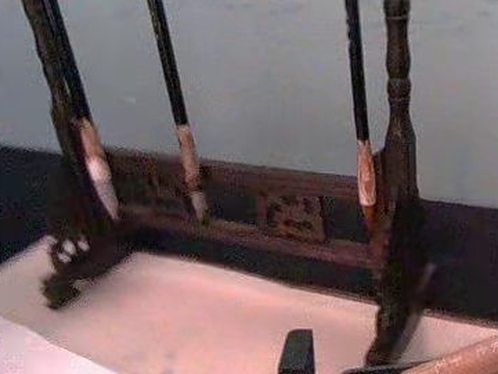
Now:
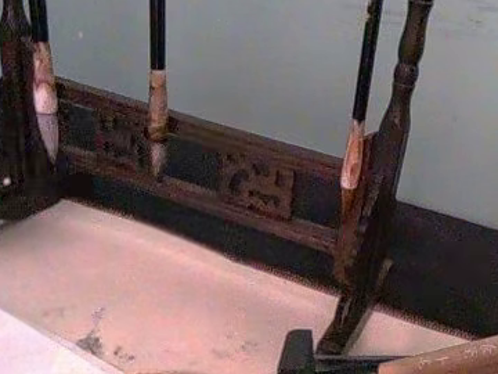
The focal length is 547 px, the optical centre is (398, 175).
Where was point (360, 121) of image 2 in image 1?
[364, 140]
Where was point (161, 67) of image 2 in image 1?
[184, 121]
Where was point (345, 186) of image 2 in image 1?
[364, 203]
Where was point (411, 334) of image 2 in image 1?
[460, 334]
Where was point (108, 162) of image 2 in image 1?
[162, 215]
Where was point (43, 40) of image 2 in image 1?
[87, 118]
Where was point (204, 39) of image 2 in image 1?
[237, 83]
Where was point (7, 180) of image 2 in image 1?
[83, 244]
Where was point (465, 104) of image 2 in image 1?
[489, 97]
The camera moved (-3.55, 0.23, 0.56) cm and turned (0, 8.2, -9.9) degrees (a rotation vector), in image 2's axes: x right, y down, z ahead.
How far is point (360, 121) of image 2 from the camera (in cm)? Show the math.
In image 1: (364, 140)
Lens distortion: small
Corrected for the turn = (364, 140) rotated by (0, -8.2, 9.9) degrees = (291, 127)
Parallax in x = 291 - 360 = -69 px
Pixels from centre = 291 - 398 = -107 px
Depth = (focal length * move right - pixels from centre * move ahead) / parallax = (547 * (-3.55) - (-107) * 0.56) / (-69) = (-1941.85 - (-59.92)) / (-69) = -1881.93 / (-69) = 27.3 cm
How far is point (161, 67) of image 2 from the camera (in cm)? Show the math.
In image 1: (184, 121)
Lens distortion: small
Corrected for the turn = (184, 121) rotated by (0, -8.2, 9.9) degrees = (102, 72)
Parallax in x = 102 - 161 = -59 px
Pixels from centre = 102 - 398 = -296 px
Depth = (focal length * move right - pixels from centre * move ahead) / parallax = (547 * (-3.55) - (-296) * 0.56) / (-59) = (-1941.85 - (-165.76)) / (-59) = -1776.09 / (-59) = 30.1 cm
